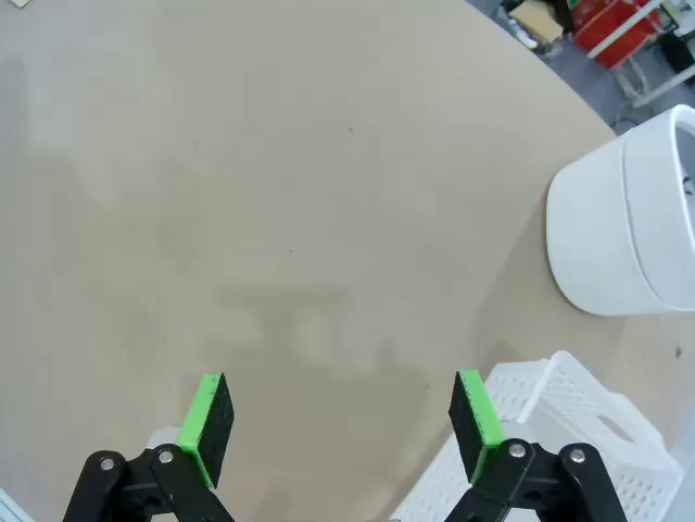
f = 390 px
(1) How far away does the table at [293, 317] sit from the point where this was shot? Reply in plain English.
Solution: About 9.6 inches from the camera.
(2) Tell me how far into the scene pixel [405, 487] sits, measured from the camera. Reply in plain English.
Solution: Depth: 9.5 inches.
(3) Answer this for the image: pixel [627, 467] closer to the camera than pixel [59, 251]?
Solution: no
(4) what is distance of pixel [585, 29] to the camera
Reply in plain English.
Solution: I'd estimate 56.6 inches.
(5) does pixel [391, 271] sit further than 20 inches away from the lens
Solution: no
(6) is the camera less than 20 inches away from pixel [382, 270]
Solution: yes
